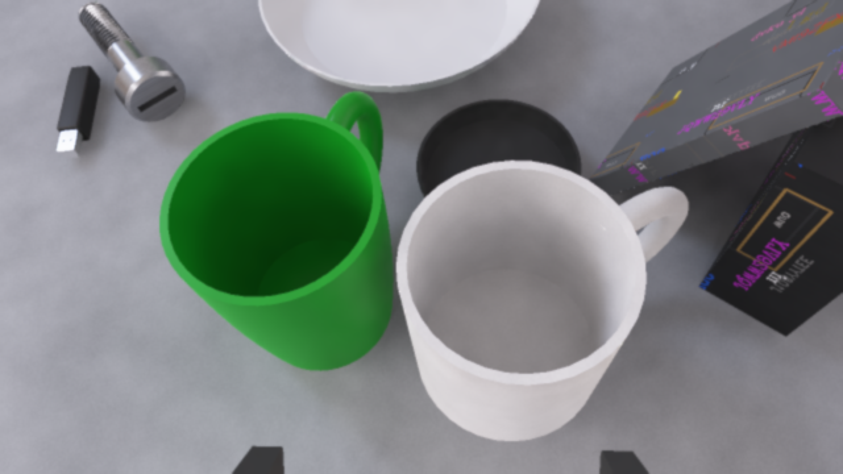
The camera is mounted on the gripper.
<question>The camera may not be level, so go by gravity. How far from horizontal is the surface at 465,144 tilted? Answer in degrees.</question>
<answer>0°</answer>
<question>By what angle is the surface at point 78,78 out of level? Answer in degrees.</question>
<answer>1°</answer>
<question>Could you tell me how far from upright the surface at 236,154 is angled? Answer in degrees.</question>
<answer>1°</answer>
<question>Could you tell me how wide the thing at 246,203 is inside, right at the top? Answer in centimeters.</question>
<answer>6 cm</answer>
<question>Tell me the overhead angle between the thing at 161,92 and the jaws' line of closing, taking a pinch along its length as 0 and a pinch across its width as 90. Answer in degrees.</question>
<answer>51°</answer>
